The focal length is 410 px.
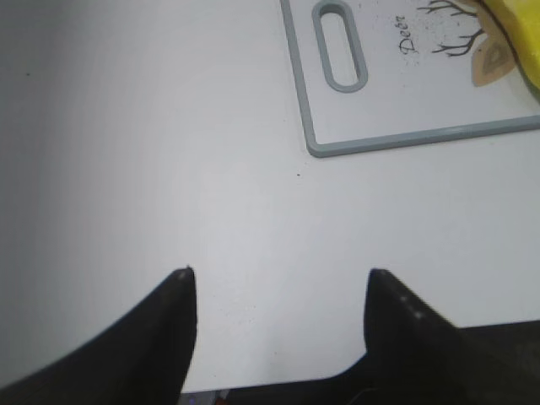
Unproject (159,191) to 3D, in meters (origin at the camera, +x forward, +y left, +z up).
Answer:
(0.359, 0.098, -0.001)

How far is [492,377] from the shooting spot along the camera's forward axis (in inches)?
2.75

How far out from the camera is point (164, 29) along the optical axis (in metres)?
0.424

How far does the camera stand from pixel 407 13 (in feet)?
1.356

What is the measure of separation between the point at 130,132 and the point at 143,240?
0.346 feet

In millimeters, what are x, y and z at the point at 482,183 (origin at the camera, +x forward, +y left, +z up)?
(354, -178, 6)

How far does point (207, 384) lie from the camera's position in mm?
302

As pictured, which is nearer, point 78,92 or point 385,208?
point 385,208

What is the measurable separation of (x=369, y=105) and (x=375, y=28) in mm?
89

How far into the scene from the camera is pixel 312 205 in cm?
35.1

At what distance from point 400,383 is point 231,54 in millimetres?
362

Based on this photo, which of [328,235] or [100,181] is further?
[100,181]

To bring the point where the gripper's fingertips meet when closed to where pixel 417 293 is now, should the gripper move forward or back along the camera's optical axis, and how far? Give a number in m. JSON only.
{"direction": "back", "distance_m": 0.018}

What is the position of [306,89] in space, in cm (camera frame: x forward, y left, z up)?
(38.7, -3.2, 9.4)

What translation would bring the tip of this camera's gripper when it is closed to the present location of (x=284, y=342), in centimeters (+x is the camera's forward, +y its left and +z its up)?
(19.1, -0.7, -8.1)

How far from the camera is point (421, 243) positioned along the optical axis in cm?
33.6

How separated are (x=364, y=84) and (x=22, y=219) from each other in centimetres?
32.2

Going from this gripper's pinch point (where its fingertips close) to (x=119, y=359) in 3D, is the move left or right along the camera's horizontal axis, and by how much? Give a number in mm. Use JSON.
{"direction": "left", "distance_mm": 32}

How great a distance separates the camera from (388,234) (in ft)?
1.115

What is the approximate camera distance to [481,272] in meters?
0.326

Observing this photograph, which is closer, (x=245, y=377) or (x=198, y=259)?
(x=245, y=377)

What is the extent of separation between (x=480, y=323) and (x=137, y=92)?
354 millimetres

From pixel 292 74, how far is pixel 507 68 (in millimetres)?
199

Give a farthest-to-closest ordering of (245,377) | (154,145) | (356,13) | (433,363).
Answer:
(356,13) > (154,145) > (245,377) > (433,363)

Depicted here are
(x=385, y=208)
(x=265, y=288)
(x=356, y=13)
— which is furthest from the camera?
(x=356, y=13)

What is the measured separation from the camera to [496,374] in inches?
2.78

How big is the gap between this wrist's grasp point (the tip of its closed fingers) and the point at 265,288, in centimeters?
21.1
